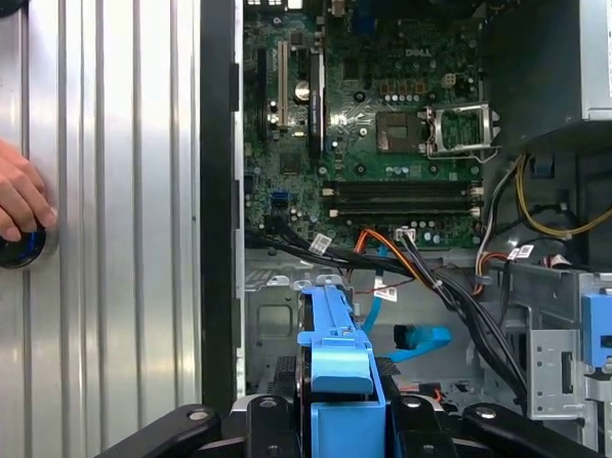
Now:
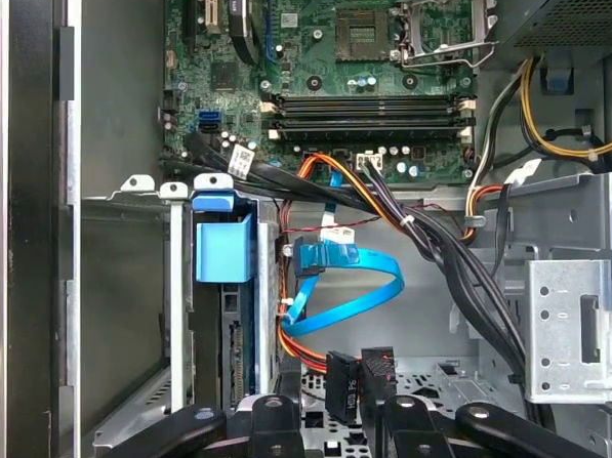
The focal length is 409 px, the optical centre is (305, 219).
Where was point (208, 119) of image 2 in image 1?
[279, 198]
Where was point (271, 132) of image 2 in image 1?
[331, 212]
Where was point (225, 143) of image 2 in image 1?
[293, 218]
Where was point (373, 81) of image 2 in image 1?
[406, 170]
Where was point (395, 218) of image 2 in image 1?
[428, 282]
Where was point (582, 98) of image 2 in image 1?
[560, 181]
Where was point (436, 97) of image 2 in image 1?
[453, 182]
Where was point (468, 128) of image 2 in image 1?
[478, 207]
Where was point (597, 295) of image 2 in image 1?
[571, 352]
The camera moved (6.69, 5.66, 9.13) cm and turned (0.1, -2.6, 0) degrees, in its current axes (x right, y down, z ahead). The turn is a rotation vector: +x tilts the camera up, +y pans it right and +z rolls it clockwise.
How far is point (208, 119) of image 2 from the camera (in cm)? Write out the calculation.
Match in image 1: (279, 198)
Lens distortion: small
Corrected for the turn = (279, 198) rotated by (-0.1, 2.6, 0) degrees = (298, 199)
Disparity in x = 298 - 208 = 90 px
Pixels from centre = 298 - 305 = -7 px
Depth = (focal length × move right - pixels from centre × move ahead) / disparity = (409 × 6.69 - (-7) × 9.13) / 90 = (2736.21 - (-63.91)) / 90 = 2800.12 / 90 = 31.1 cm
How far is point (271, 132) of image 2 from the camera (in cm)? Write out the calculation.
Match in image 1: (331, 212)
Lens distortion: small
Corrected for the turn = (331, 212) rotated by (-0.1, 2.6, 0) degrees = (350, 213)
Disparity in y = 213 - 132 = 81 px
Pixels from centre = 213 - 219 = -6 px
Depth = (focal length × move down - pixels from centre × move ahead) / disparity = (409 × 5.66 - (-6) × 9.13) / 81 = (2314.94 - (-54.78)) / 81 = 2369.72 / 81 = 29.3 cm
